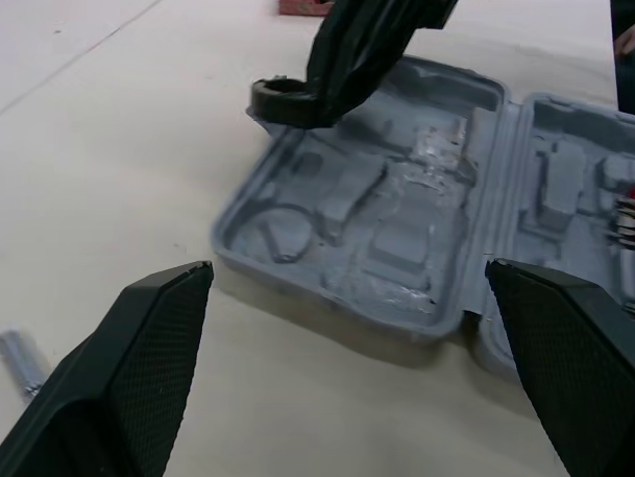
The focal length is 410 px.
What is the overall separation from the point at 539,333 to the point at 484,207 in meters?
0.154

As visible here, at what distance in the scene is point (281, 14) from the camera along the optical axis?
38.2 centimetres

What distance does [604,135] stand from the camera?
260mm

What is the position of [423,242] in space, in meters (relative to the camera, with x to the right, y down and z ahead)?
(0.055, 0.003, 0.215)

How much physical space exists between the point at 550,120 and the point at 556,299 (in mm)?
239

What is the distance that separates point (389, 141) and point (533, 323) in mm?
193

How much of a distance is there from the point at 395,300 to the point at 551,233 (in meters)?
0.095

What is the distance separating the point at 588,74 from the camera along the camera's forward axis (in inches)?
13.08

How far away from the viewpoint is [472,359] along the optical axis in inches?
7.31

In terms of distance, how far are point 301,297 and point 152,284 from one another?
116mm

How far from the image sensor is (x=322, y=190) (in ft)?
0.766

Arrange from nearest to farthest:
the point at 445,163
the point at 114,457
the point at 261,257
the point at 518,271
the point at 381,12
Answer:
the point at 114,457 → the point at 518,271 → the point at 381,12 → the point at 261,257 → the point at 445,163

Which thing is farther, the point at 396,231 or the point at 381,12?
the point at 396,231

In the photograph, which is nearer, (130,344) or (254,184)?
(130,344)

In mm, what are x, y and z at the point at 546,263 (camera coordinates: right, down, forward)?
(115, 13, 205)

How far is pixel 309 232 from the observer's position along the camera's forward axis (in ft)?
0.707

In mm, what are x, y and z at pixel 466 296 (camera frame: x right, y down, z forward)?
(68, 27, 188)

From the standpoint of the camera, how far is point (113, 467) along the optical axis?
0.060 metres

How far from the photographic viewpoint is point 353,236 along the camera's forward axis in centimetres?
21.6

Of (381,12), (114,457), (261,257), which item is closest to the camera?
(114,457)

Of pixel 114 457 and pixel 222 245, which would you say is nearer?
pixel 114 457

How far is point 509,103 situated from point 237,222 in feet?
0.648

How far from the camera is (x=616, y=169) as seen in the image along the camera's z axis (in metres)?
0.242
